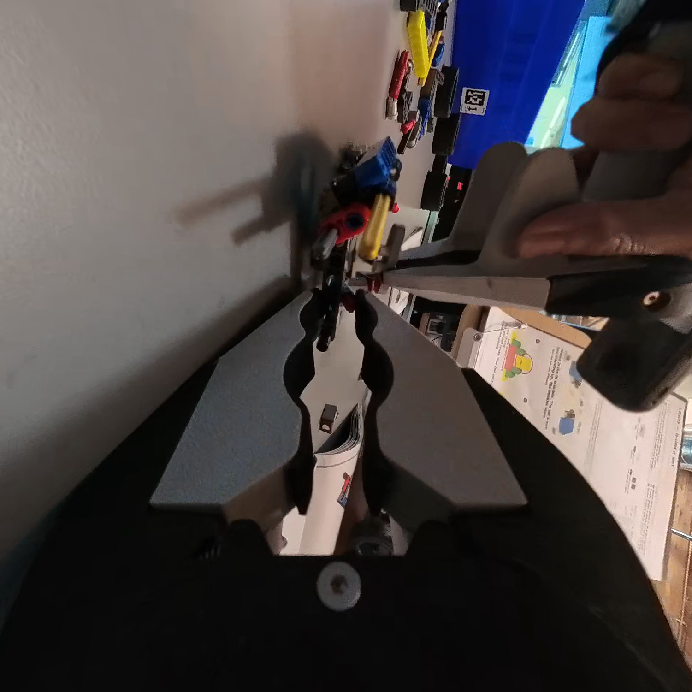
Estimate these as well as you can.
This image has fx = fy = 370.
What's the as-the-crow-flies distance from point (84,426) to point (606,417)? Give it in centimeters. 65.9
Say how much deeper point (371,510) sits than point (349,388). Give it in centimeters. 6.0
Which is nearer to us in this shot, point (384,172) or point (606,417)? point (384,172)
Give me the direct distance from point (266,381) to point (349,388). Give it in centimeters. 21.6
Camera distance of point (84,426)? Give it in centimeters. 6.6
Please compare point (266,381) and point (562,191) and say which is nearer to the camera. point (266,381)
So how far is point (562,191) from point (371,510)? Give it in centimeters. 31.4
